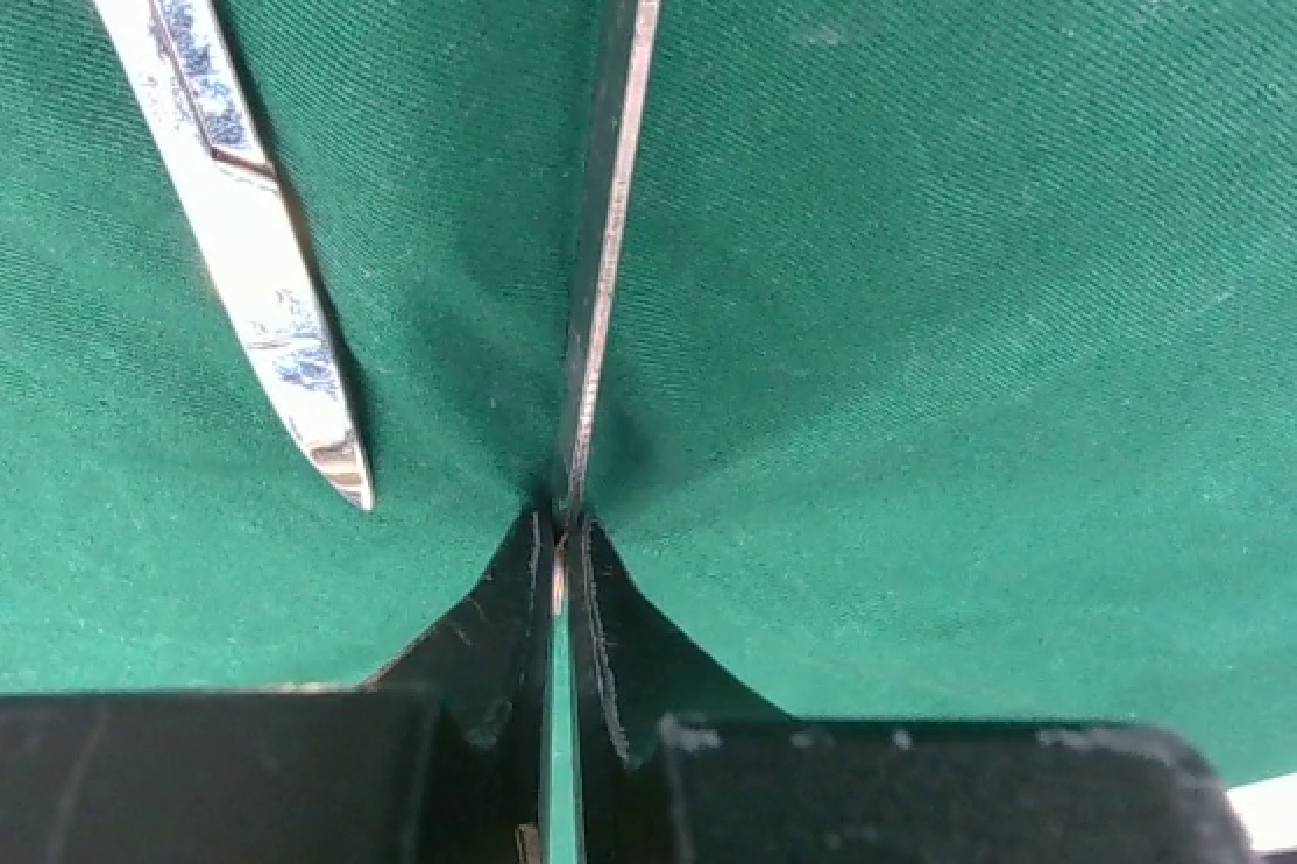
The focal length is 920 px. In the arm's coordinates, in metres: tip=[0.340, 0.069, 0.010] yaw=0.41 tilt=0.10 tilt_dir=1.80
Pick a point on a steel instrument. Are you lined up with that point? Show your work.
Steel instrument: at (622, 138)
Spot straight below the gripper: (561, 533)
Offset right in the image ≈ 0.007 m
Offset up in the image ≈ 0.073 m
Image right, in the arm's axes = (cos(yaw), sin(yaw)) = (cos(0.41), sin(0.41)) = (0.917, 0.399)
Image up, in the arm's axes = (-sin(yaw), cos(yaw)) = (-0.399, 0.917)
Move = offset right * image right + offset up * image up = 0.007 * (0.917, 0.399) + 0.073 * (-0.399, 0.917) = (-0.023, 0.070) m
Goal = tip + move = (0.340, 0.069) + (-0.023, 0.070) = (0.317, 0.139) m
Length of the move = sqrt((-0.023)^2 + 0.070^2) = 0.074 m
Lined up (within 0.02 m)? 0.074 >= 0.02, so no
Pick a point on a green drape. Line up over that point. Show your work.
Green drape: at (972, 322)
Spot straight below the gripper: (561, 533)
Offset right in the image ≈ 0.053 m
Offset up in the image ≈ 0.045 m
Image right, in the arm's axes = (cos(yaw), sin(yaw)) = (cos(0.41), sin(0.41)) = (0.917, 0.399)
Image up, in the arm's axes = (-sin(yaw), cos(yaw)) = (-0.399, 0.917)
Move = offset right * image right + offset up * image up = 0.053 * (0.917, 0.399) + 0.045 * (-0.399, 0.917) = (0.031, 0.062) m
Goal = tip + move = (0.340, 0.069) + (0.031, 0.062) = (0.371, 0.131) m
Length of the move = sqrt(0.031^2 + 0.062^2) = 0.069 m
Lined up before moving (within 0.02 m)? 0.069 >= 0.02, so no
